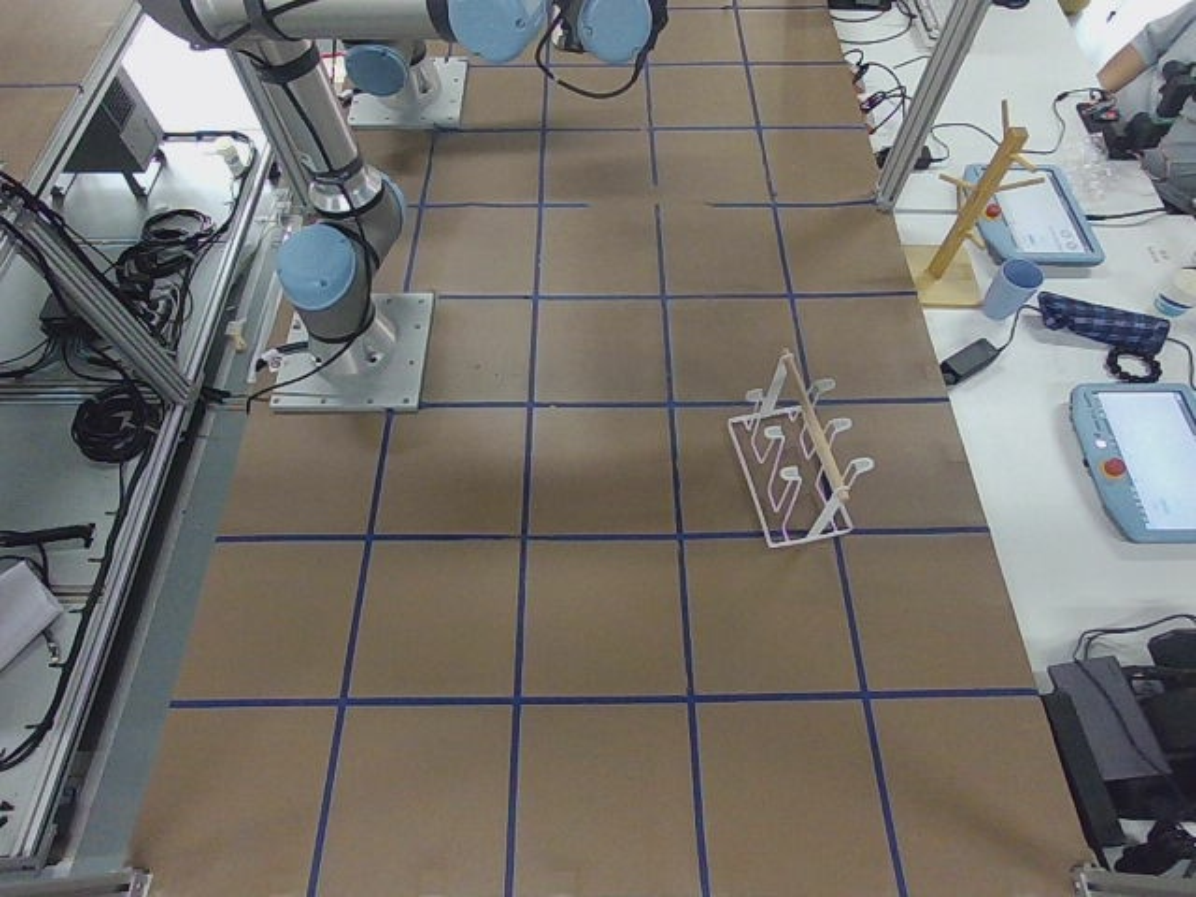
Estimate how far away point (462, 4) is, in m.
0.59
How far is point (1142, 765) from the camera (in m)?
0.89
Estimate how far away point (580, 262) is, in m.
1.34
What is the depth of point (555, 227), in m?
1.39
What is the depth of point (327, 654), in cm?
97.8
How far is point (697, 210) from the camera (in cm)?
140.9
